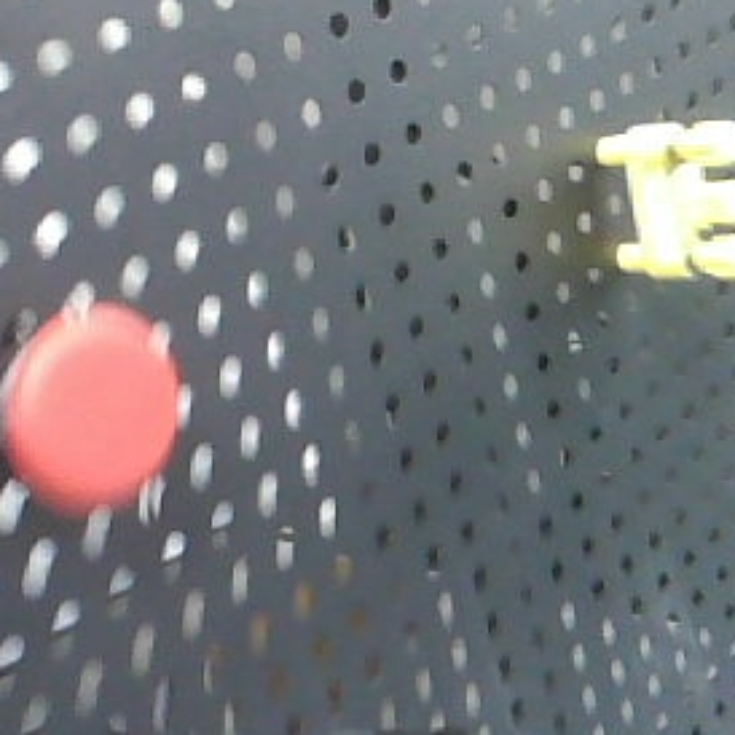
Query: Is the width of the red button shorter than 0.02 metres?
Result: nope
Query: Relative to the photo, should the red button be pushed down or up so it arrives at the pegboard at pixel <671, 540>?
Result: down
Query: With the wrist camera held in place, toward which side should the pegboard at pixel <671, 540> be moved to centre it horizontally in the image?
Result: left
